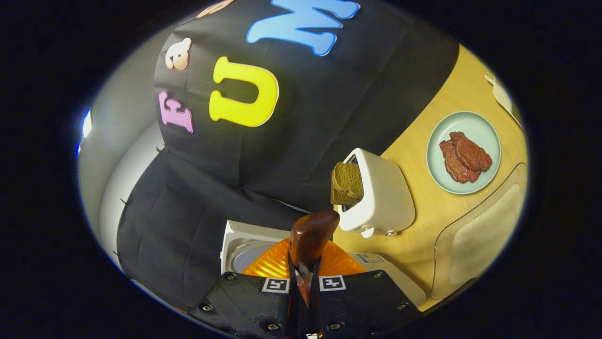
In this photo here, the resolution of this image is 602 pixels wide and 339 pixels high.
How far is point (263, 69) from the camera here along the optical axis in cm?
35.5

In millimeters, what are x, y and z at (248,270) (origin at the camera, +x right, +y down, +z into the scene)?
(-35, 74, 75)

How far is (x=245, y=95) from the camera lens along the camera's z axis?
1.438ft

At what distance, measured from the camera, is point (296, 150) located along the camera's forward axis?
22.95 inches

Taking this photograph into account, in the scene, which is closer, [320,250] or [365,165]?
[320,250]

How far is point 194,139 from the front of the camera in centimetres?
63.1

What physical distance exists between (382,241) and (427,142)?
1.126 feet

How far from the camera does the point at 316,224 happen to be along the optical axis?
0.269ft

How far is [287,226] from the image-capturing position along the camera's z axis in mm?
915

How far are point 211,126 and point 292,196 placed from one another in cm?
56.2

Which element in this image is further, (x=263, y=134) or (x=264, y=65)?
(x=263, y=134)

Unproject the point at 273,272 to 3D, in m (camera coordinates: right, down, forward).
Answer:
(-0.018, 0.074, 0.077)

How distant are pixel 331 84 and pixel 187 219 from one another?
3.813 ft

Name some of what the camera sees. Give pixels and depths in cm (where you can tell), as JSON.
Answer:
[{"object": "wooden spoon", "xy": [312, 235], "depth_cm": 8.1}, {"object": "wooden table", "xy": [423, 235]}, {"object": "white toaster", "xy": [383, 197], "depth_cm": 25.8}, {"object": "pale green plate", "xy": [484, 129]}, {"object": "bread slice", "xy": [347, 182], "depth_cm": 32.3}, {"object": "clear tray", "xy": [484, 235]}]

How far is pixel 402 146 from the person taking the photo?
1.300ft

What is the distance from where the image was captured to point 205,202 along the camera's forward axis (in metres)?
0.87

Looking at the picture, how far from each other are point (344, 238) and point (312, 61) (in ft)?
2.34

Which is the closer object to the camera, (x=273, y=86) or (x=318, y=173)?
(x=273, y=86)
